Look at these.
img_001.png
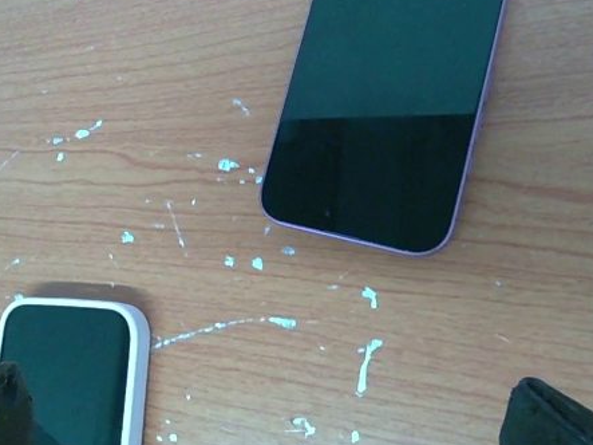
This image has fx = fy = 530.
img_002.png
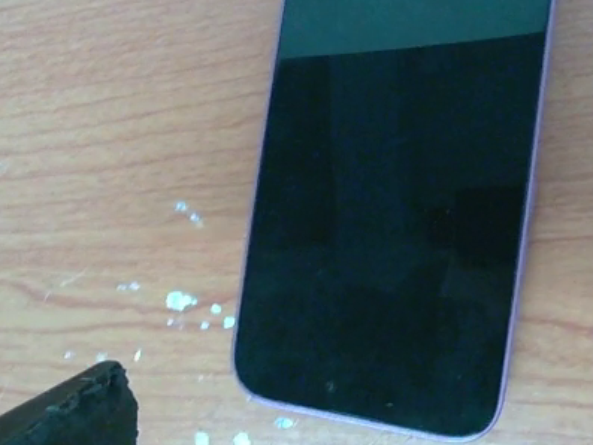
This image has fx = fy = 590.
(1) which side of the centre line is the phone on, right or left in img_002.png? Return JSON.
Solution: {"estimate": "right"}
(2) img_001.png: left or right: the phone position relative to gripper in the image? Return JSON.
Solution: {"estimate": "right"}
